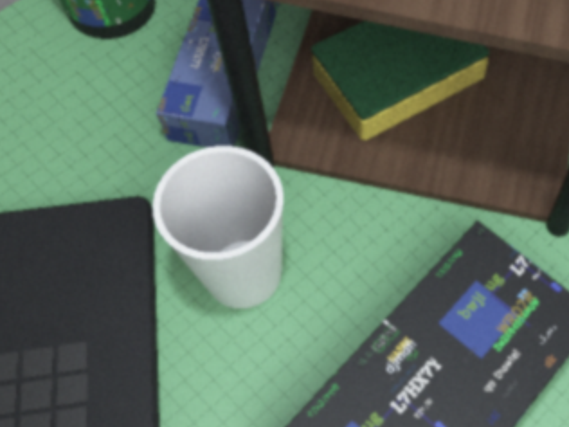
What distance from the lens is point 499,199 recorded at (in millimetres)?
546

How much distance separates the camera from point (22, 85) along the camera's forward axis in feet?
2.064

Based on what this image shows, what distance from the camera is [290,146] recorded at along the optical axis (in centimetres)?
57.8

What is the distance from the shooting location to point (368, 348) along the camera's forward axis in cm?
48.2

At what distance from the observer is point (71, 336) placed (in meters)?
0.531

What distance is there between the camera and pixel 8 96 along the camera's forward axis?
626 mm

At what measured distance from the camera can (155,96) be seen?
0.616 metres
